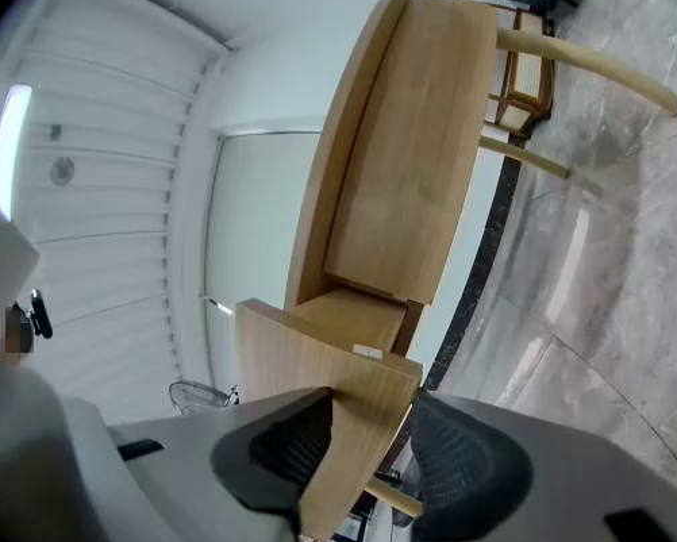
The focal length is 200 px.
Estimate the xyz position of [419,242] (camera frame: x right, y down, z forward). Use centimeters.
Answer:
(7.7, -2.8, 18.4)

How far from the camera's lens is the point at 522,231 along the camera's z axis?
69.1cm

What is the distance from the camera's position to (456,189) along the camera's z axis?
0.16 m

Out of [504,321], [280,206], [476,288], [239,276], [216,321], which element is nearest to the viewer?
[504,321]

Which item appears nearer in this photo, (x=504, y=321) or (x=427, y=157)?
(x=427, y=157)

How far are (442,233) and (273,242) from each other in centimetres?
179.4

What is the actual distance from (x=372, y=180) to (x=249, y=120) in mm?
2024

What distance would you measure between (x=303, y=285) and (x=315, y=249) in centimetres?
3.8

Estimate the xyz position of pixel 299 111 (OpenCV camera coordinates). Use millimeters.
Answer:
(-323, -1190, 1339)

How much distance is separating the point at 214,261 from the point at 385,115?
2538 millimetres

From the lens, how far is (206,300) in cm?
242.7

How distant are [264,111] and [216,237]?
137.5cm

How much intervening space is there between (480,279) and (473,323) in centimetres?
26.6

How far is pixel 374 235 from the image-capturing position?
7.87 inches

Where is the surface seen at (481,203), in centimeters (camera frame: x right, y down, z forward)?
(83.3, -42.0, 100.8)

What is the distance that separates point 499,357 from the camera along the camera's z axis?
542mm

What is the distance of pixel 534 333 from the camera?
391 mm

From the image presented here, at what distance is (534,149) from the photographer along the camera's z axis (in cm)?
69.2

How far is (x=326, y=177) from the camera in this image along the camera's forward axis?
18.2 cm

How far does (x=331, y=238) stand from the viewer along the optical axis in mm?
218

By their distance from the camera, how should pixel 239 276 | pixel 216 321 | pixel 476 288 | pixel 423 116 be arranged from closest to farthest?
1. pixel 423 116
2. pixel 476 288
3. pixel 239 276
4. pixel 216 321

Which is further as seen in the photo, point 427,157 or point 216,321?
point 216,321

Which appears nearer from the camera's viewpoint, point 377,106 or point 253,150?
point 377,106
